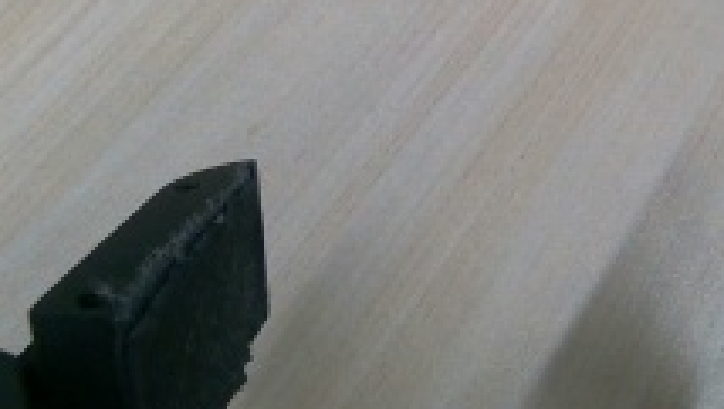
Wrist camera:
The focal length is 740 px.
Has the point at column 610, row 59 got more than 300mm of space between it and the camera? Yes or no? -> no
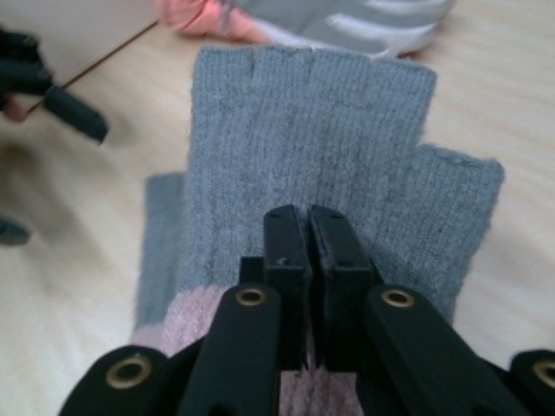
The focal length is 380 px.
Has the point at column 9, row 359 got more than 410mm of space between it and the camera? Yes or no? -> no
